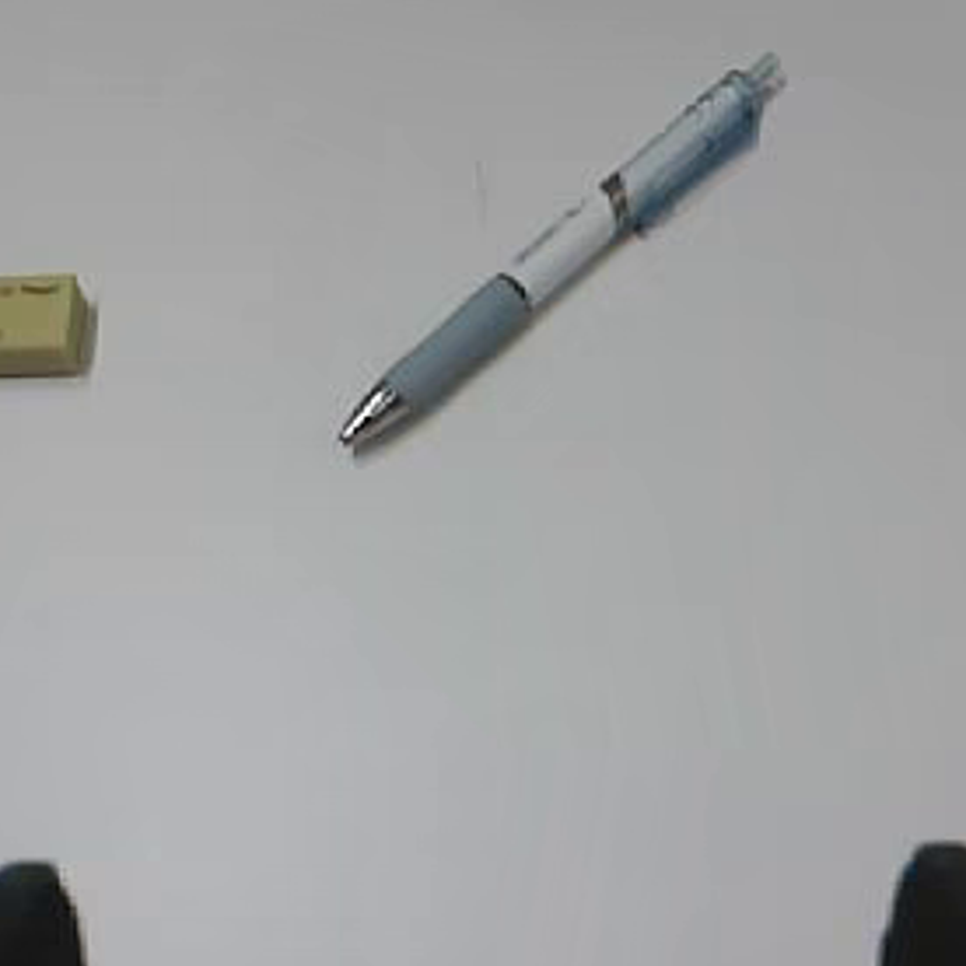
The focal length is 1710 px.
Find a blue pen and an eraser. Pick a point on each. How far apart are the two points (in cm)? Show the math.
Blue pen: pixel (568, 246), depth ≈ 39.0 cm
Eraser: pixel (15, 327), depth ≈ 38.6 cm
Gap in the image plane ≈ 12.5 cm
Depth gap = 39.0 - 38.6 = 0.4 cm
Distance = √(gap in the image plane² + depth gap²) = √(12.5² + 0.4²) = 12.5 cm
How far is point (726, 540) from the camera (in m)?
0.363
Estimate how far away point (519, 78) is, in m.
0.424
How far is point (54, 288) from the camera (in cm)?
38.9
